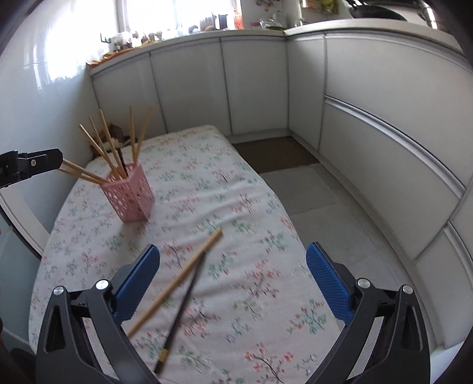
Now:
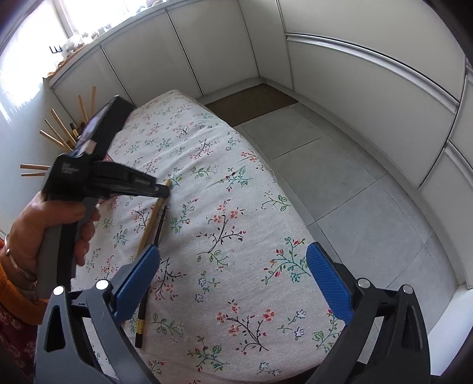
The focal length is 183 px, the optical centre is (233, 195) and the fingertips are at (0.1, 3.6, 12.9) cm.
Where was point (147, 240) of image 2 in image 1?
[182, 278]
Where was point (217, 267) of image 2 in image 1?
[251, 316]
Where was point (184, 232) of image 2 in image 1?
[223, 281]
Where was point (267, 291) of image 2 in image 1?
[290, 338]
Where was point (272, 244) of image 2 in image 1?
[299, 303]
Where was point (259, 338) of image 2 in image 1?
[278, 373]
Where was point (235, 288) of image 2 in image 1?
[265, 334]
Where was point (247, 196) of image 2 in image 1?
[283, 260]
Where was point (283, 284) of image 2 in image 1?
[303, 334]
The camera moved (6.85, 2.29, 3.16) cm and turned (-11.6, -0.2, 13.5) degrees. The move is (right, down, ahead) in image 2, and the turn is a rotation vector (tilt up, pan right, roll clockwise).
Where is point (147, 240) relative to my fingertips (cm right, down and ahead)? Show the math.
In image 1: (182, 278)
Lens distortion: too large to triangulate
Estimated depth ≈ 22.6 cm
Right of the camera ≈ -11.8 cm
Down from the camera ≈ 6.2 cm
From the fingertips = (right, down, depth) - fingertips = (-11.8, 6.2, 22.6) - (0.1, 3.6, 12.9) = (-11.9, 2.6, 9.7) cm
If I closed now, would that point be between the fingertips? no
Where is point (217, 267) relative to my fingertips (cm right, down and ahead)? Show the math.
In image 1: (251, 316)
Lens distortion: too large to triangulate
Estimated depth ≈ 18.0 cm
Right of the camera ≈ -1.6 cm
Down from the camera ≈ 7.6 cm
From the fingertips = (right, down, depth) - fingertips = (-1.6, 7.6, 18.0) - (0.1, 3.6, 12.9) = (-1.7, 4.0, 5.1) cm
If I closed now, would that point be between the fingertips? no
